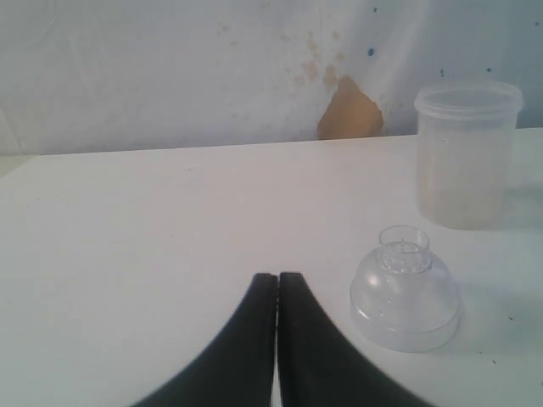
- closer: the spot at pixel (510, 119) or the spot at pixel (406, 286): spot at pixel (406, 286)
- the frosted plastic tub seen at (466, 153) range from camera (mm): 417
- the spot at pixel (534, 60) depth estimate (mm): 623
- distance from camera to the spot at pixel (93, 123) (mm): 741
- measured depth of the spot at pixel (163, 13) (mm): 635
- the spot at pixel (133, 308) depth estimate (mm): 402
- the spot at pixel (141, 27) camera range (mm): 648
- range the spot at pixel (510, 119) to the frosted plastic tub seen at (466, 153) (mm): 49
